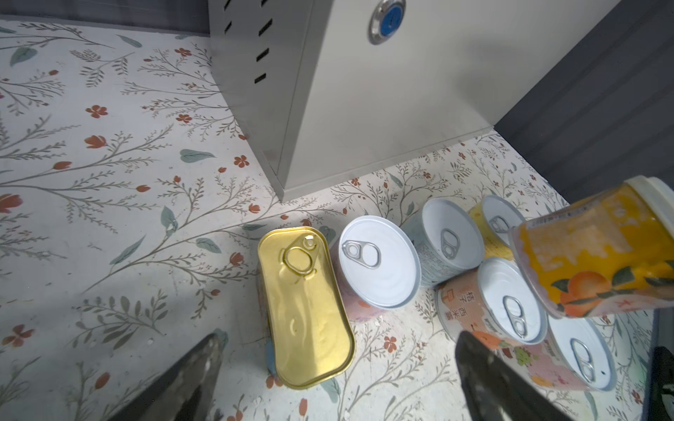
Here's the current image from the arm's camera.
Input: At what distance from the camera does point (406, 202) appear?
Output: The depth is 33.3 centimeters.
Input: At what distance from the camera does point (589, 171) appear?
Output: The depth is 52.0 centimeters.
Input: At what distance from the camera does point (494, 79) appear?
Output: The depth is 32.5 centimeters.
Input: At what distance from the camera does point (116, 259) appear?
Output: The depth is 18.2 centimeters.
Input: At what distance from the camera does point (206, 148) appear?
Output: The depth is 26.1 centimeters.
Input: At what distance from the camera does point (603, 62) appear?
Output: The depth is 46.3 centimeters.
